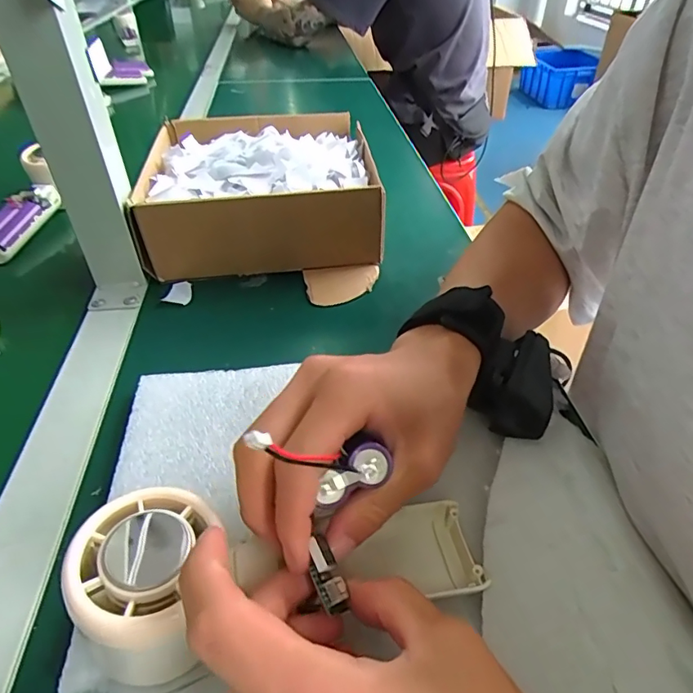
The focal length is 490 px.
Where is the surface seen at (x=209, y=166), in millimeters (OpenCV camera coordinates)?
(-124, -163, 445)

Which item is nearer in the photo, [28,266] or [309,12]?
[28,266]

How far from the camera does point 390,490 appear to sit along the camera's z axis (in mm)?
201

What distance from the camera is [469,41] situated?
3.983 ft

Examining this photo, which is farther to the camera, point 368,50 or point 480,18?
point 368,50

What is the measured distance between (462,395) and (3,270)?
449 millimetres

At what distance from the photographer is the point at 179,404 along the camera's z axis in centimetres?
30.3

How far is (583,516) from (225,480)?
0.596 ft

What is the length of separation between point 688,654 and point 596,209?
22.2cm

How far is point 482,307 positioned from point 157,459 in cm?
19.8

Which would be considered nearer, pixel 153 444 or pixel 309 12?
pixel 153 444

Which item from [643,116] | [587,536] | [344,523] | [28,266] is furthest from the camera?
[28,266]

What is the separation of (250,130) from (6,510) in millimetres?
417

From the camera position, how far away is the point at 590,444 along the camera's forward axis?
0.280 meters

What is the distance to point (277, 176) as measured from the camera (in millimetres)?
422

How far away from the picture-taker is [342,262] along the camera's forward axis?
0.432 metres

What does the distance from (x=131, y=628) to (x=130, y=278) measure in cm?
31.1

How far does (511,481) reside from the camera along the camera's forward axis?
0.249 m

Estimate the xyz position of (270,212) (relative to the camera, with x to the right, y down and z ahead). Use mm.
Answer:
(-60, -105, 388)

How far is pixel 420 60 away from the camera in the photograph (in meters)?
1.212

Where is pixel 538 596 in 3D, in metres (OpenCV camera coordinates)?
(0.080, 0.105, 0.206)

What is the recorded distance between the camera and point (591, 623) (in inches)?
7.73

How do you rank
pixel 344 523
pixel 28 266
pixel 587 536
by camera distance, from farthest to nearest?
1. pixel 28 266
2. pixel 587 536
3. pixel 344 523
